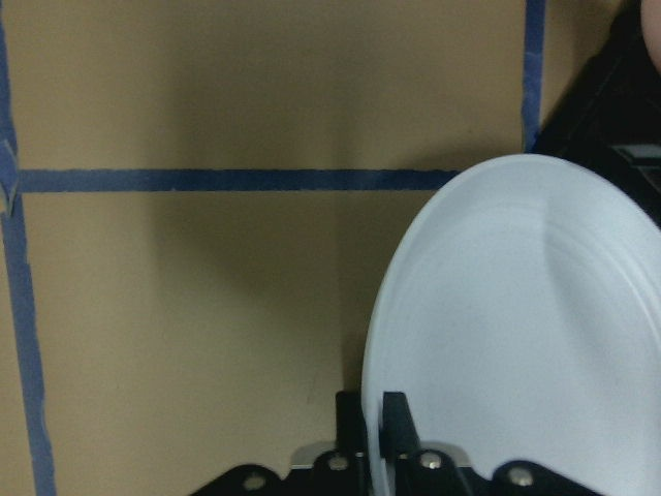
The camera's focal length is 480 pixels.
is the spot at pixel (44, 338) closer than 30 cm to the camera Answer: Yes.
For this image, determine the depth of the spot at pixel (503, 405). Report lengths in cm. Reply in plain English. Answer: 20.2 cm from the camera.
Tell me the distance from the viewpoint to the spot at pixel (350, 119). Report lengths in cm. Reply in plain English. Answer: It's about 21.8 cm away.
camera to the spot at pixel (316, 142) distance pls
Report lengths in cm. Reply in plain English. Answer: 21.7 cm or so.
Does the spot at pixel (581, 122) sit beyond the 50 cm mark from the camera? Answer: No.
